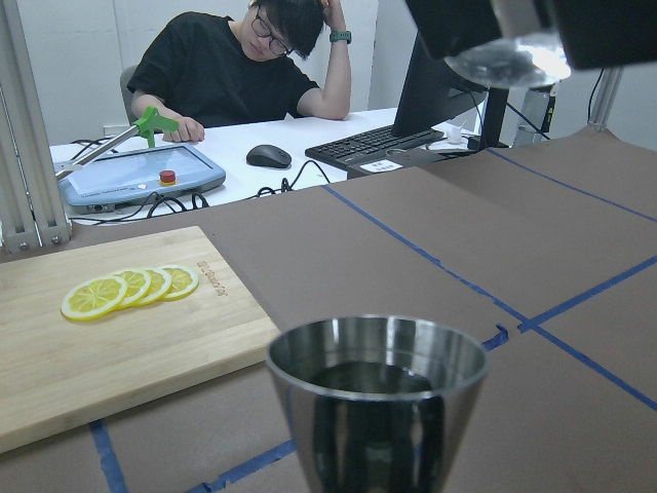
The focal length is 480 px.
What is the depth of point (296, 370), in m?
0.131
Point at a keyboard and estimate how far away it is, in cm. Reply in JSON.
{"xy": [371, 146], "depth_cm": 123.4}
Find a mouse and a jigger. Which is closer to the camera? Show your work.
Mouse: pixel (265, 154), depth ≈ 110.1 cm
Jigger: pixel (404, 400), depth ≈ 9.4 cm
Comparison: 9.4 < 110.1
Answer: jigger
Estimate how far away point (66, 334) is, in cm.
40.5
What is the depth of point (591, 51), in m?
0.090
